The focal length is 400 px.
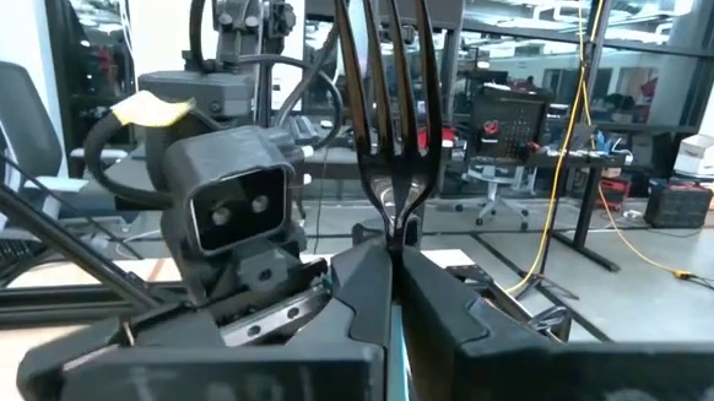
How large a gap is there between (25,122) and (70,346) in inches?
79.40

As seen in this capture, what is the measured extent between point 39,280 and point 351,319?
27.68 inches

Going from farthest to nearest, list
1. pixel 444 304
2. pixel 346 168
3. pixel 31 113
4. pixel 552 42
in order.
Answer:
1. pixel 552 42
2. pixel 31 113
3. pixel 346 168
4. pixel 444 304

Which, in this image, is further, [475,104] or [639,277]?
[639,277]

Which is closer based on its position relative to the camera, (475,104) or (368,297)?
(368,297)

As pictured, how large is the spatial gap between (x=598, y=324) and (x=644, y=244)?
159.9 centimetres

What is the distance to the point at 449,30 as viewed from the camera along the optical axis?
345.0 cm

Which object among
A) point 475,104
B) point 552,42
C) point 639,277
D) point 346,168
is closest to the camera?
point 346,168

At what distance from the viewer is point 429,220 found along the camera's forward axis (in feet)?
11.550

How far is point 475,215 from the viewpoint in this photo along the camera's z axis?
141.82 inches

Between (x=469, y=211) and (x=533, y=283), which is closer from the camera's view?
(x=533, y=283)

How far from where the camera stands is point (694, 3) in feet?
13.909

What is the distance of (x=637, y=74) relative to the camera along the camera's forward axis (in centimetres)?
440.8

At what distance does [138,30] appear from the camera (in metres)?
2.519

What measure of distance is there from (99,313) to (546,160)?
2.416m

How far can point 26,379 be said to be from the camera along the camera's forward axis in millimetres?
135

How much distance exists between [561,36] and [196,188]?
4560mm

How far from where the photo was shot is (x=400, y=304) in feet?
0.303

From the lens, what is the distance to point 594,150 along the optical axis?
2.744 m

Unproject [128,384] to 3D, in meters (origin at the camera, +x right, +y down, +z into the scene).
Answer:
(-0.020, 0.016, 0.036)

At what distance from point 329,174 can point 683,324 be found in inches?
93.93

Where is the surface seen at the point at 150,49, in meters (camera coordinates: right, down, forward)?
(-1.338, -0.978, 2.557)

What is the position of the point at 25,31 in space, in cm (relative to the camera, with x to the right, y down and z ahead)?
(-219.4, -111.9, 260.8)
